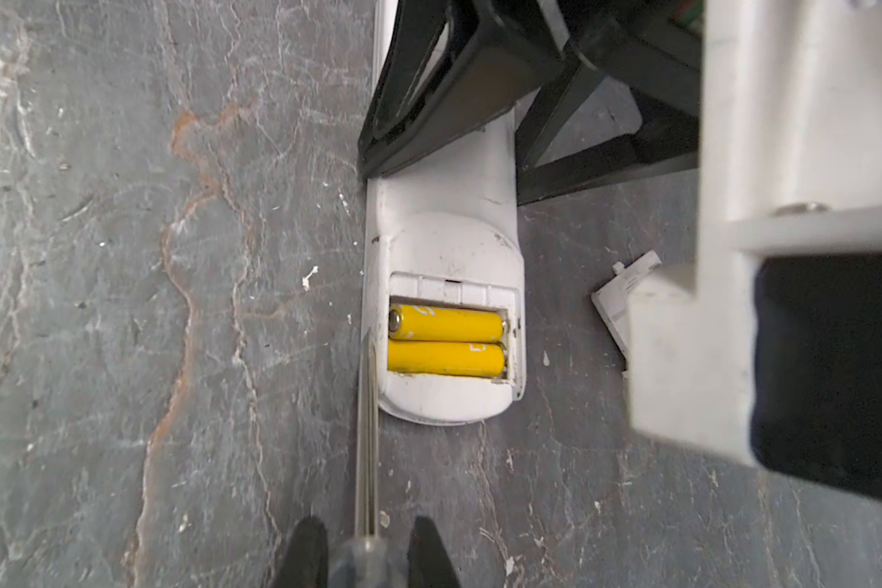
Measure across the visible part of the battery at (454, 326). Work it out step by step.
True span ~ 3.9 cm
Endpoints: (388, 321), (503, 330)
Span in pixels = sqrt((503 - 388)**2 + (330 - 321)**2) = 115 px
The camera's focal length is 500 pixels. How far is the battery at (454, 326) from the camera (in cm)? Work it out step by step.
Depth = focal length * true span / span in pixels = 500 * 3.9 / 115 = 17.0 cm
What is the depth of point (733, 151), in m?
0.078
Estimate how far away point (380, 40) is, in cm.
18.9
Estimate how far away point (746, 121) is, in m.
0.078
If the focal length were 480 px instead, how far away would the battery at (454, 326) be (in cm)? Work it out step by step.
Depth = focal length * true span / span in pixels = 480 * 3.9 / 115 = 16.3 cm
